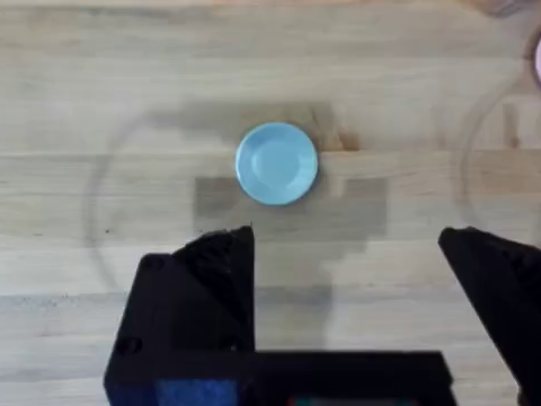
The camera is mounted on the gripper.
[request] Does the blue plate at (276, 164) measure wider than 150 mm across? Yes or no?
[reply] No.
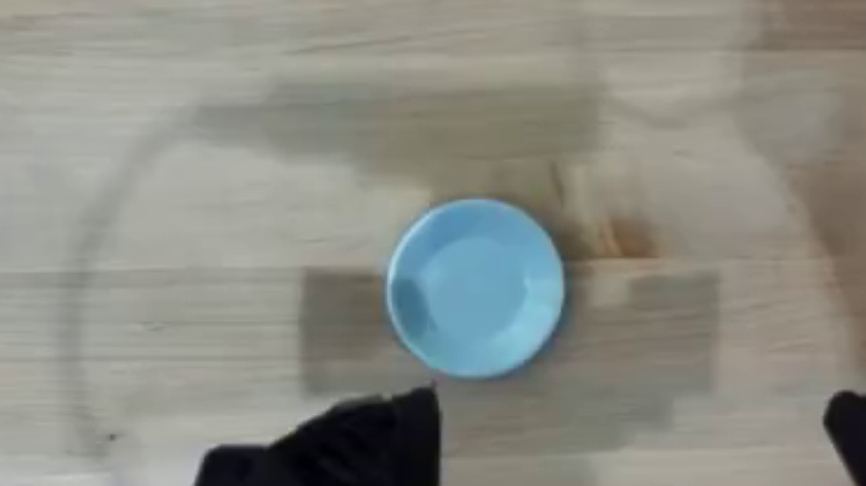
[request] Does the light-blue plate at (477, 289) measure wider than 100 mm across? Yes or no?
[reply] No.
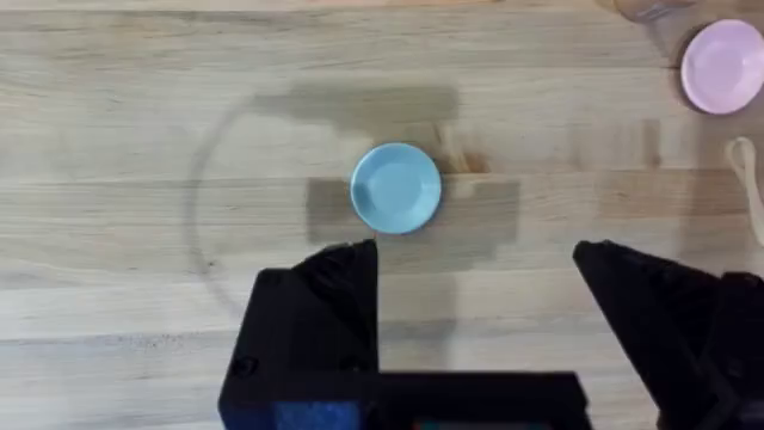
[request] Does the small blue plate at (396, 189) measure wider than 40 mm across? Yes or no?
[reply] Yes.
